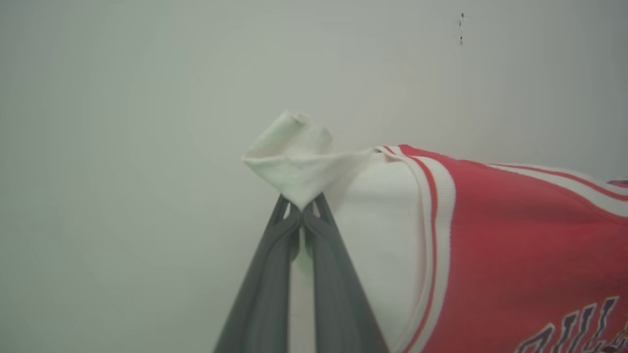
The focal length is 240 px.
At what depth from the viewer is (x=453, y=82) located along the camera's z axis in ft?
1.20

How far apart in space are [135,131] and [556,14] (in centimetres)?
64.0

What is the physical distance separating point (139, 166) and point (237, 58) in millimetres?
186

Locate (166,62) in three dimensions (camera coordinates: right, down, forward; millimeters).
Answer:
(-169, -123, 272)

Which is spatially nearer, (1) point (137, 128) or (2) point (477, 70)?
(1) point (137, 128)

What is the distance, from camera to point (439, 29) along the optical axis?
0.34 metres

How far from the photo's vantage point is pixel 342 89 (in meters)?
0.33

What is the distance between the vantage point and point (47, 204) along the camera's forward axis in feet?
0.88

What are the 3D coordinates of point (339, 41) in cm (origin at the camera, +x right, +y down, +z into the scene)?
(3.5, -16.9, 31.5)

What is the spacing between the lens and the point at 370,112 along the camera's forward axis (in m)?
0.35

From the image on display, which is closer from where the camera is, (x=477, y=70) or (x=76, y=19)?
(x=76, y=19)

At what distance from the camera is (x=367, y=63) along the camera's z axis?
1.083ft

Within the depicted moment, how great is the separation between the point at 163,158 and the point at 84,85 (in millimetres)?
114

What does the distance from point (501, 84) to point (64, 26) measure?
0.60 meters

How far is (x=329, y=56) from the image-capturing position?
0.32 metres

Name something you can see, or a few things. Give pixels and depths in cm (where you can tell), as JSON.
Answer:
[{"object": "garment", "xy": [515, 236]}, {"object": "pale plain wall", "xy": [122, 146], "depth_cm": 28.7}]

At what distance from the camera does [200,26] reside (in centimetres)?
27.6
